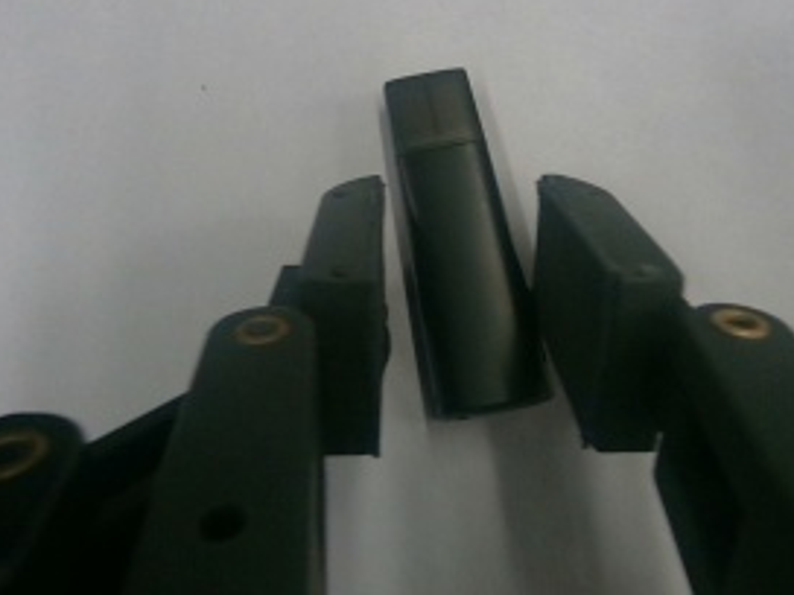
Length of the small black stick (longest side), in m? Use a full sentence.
The physical length of the small black stick comes to roughly 0.060 meters.
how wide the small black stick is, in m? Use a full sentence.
The small black stick is approximately 0.017 meters in width.
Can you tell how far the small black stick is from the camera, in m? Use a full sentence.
Looking through the camera, the small black stick is about 0.096 meters away.
